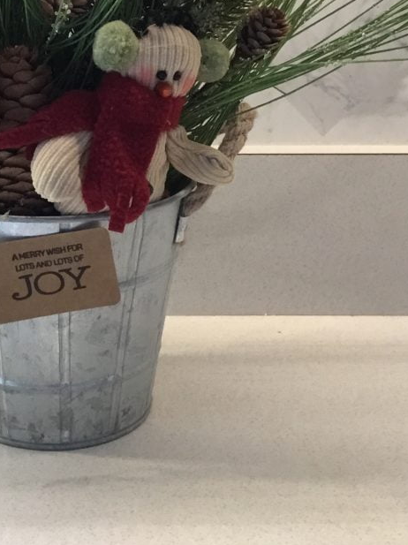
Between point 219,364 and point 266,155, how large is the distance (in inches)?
6.8

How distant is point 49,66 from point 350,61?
0.18m

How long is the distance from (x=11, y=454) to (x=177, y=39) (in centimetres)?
29

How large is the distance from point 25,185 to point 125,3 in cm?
12

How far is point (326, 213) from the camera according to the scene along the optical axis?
846 mm

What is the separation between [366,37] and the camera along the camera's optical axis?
0.64 m

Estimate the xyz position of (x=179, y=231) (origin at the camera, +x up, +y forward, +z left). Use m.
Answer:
(0.03, 0.64, 0.02)

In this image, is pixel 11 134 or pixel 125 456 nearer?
pixel 11 134

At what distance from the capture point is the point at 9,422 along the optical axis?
25.9 inches

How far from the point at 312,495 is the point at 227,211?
278 millimetres

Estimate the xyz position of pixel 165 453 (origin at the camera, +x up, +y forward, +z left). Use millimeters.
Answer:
(-116, 668, 25)

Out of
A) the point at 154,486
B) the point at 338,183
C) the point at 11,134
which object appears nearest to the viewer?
the point at 11,134

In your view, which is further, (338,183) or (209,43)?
(338,183)

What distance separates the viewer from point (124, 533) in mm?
587

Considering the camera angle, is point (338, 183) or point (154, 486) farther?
point (338, 183)

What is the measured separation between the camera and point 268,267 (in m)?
0.86

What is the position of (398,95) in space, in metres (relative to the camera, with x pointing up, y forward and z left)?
(0.15, 0.84, -0.16)

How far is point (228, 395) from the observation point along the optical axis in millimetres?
747

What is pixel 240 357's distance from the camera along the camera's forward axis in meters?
0.81

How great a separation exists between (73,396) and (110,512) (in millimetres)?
78

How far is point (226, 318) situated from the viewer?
874 mm

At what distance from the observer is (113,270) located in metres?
0.58

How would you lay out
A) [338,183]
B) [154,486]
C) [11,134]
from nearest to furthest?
[11,134] → [154,486] → [338,183]
